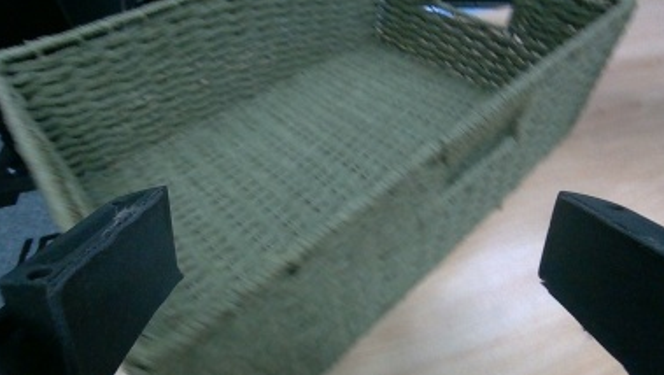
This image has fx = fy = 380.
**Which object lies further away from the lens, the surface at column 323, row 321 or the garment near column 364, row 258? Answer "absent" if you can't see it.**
absent

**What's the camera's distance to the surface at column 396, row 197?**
about 0.167 m

